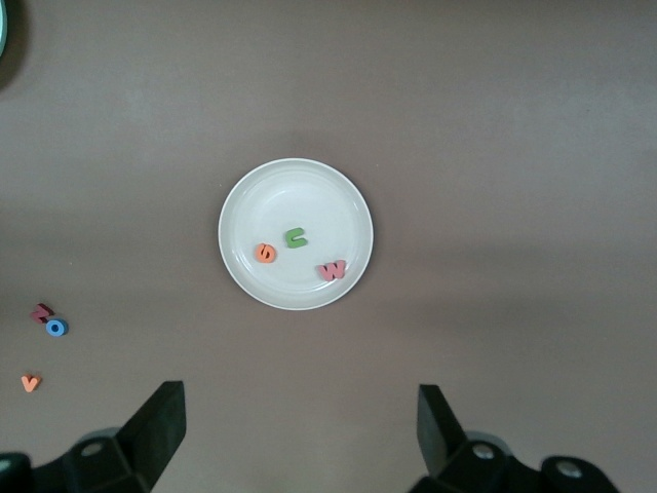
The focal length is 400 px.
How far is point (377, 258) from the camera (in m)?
0.540
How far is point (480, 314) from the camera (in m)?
0.555
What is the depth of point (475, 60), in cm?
48.8
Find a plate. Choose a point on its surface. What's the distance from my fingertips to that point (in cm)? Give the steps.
Where the fingertips would meet: at (304, 392), depth ≈ 16.4 cm
Plate: at (288, 194), depth ≈ 51.9 cm
Forward = object depth − fingertip depth = 51.9 − 16.4 = 35.5 cm
Right of the fingertips ≈ -4.4 cm
Down from the fingertips ≈ -12.9 cm
Straight-line distance = √(forward² + right² + down²) = √(35.5² + (-4.4)² + (-12.9)²) = 38.0 cm
